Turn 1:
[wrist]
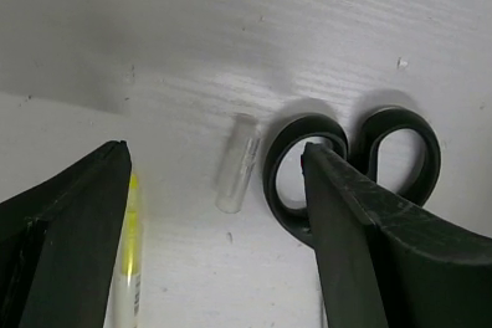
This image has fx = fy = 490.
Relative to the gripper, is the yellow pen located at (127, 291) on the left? yep
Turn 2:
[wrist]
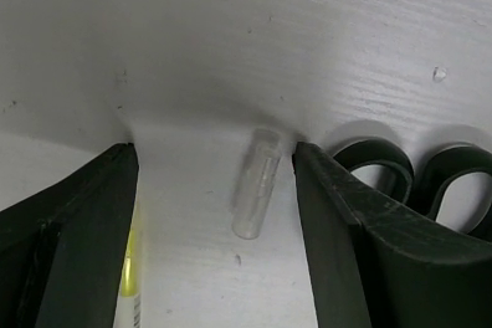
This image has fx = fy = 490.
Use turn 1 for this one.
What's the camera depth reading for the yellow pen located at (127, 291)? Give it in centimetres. approximately 19.7 centimetres
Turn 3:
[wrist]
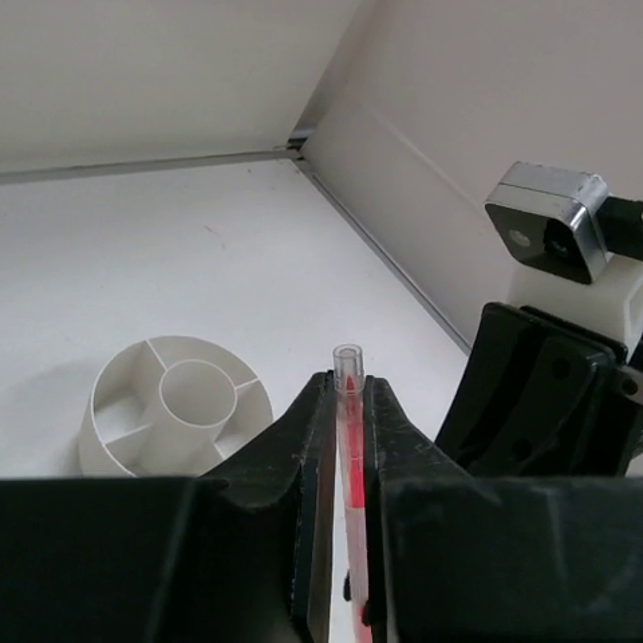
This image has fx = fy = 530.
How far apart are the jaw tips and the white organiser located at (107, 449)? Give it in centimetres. approximately 31.0 centimetres
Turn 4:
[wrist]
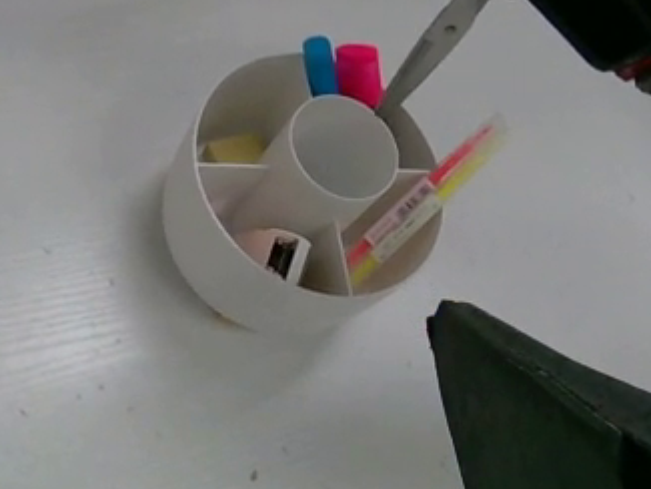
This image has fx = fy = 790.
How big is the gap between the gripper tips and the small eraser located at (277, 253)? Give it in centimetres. approximately 25.4 centimetres
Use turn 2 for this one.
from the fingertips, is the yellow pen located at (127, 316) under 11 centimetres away yep
